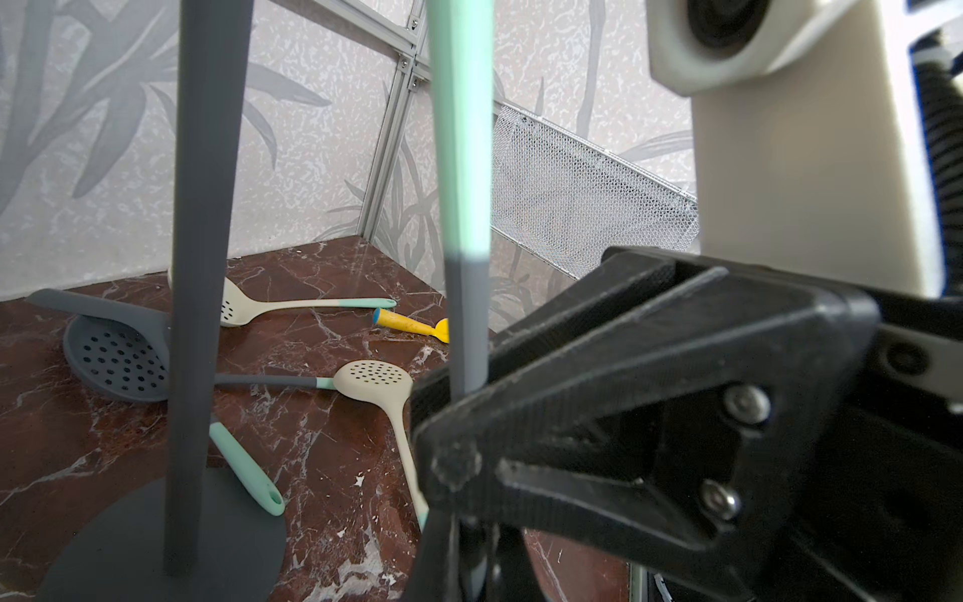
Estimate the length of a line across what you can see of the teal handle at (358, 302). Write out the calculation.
True span ≈ 10.1 cm
Edges: (338, 302), (396, 303)
Apparent span = √((396 − 338)² + (303 − 302)²) = 58 px
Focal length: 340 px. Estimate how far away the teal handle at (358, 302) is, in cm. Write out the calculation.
Distance = focal length × true span / apparent span = 340 × 10.1 / 58 = 59.2 cm
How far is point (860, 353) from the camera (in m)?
0.06
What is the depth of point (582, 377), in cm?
6.3
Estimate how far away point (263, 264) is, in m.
0.57
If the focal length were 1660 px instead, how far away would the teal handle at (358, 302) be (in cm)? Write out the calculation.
Distance = focal length × true span / apparent span = 1660 × 10.1 / 58 = 289.1 cm
